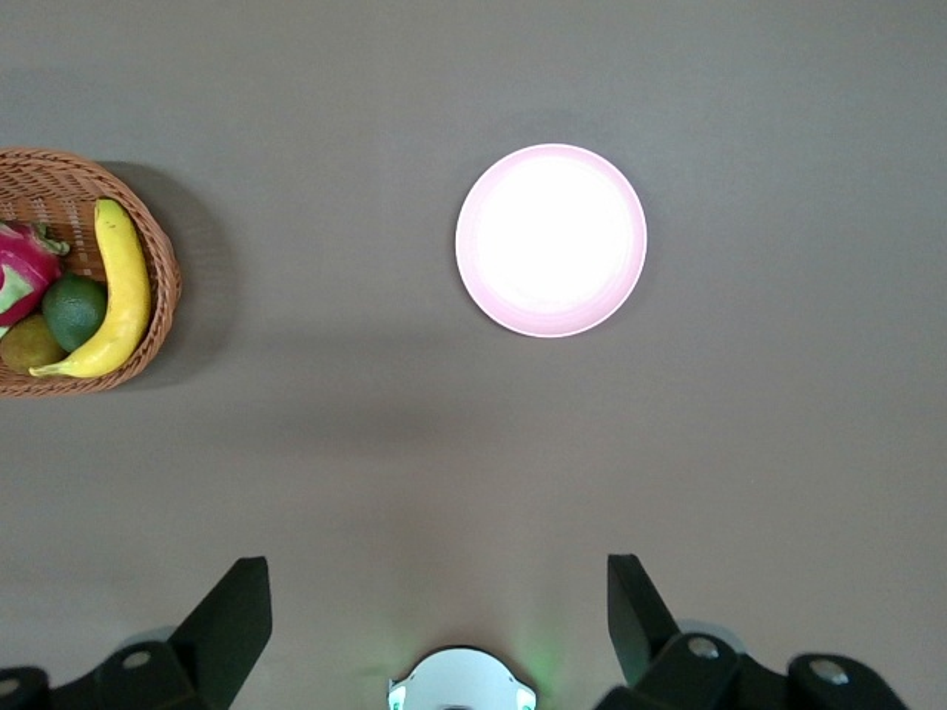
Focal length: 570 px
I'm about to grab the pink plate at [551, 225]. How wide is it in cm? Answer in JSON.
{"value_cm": 19.7}
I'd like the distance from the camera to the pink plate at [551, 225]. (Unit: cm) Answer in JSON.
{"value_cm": 60.5}
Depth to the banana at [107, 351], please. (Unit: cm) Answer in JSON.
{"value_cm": 56.7}
